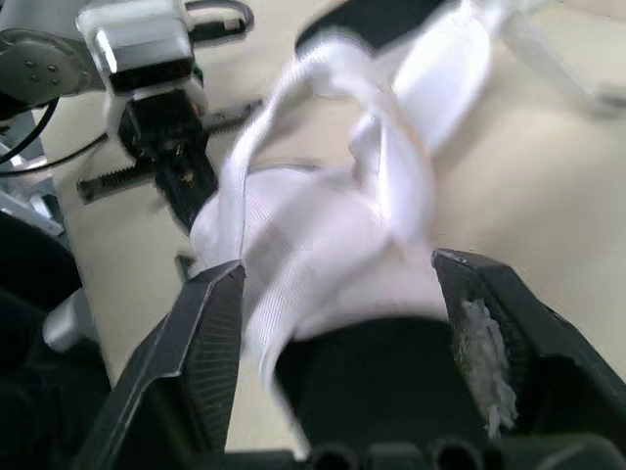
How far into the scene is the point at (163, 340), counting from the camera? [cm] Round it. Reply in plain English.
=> I'd estimate 7 centimetres.
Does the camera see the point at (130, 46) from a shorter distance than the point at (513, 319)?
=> no
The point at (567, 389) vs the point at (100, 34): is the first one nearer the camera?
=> yes
